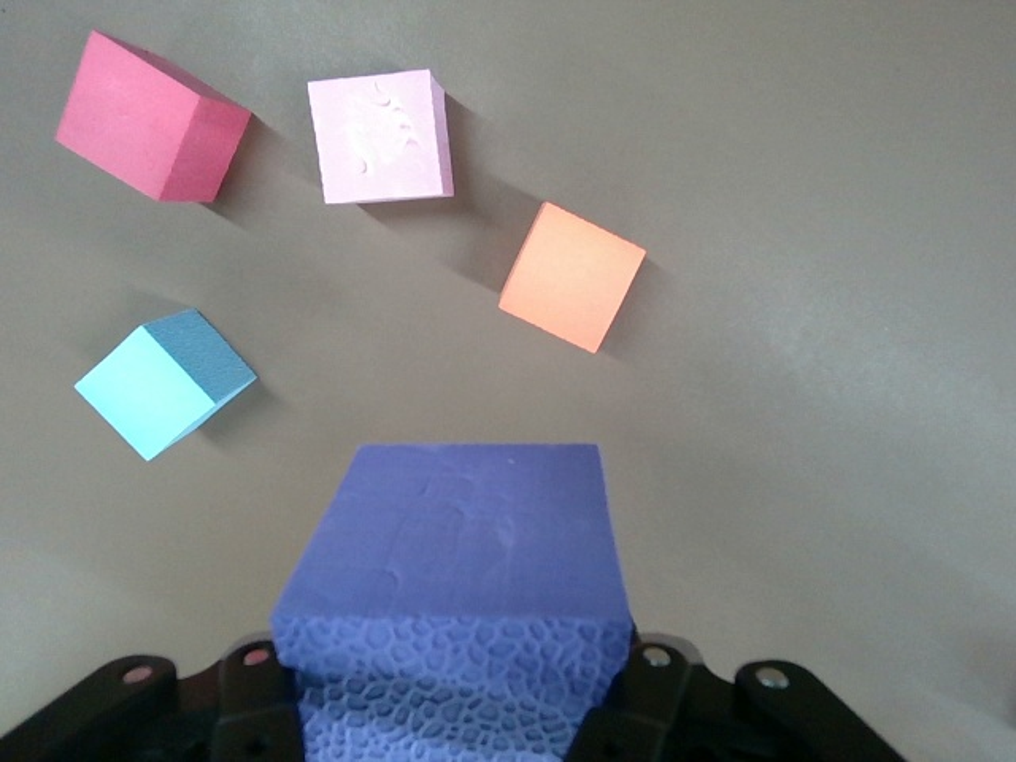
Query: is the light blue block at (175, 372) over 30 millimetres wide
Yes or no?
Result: yes
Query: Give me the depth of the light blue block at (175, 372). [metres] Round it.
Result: approximately 0.35 metres
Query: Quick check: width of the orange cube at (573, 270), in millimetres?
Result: approximately 61 millimetres
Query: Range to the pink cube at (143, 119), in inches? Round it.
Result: approximately 12 inches
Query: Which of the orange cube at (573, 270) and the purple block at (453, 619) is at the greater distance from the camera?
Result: the orange cube
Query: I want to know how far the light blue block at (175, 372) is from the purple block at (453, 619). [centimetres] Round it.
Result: approximately 32 centimetres
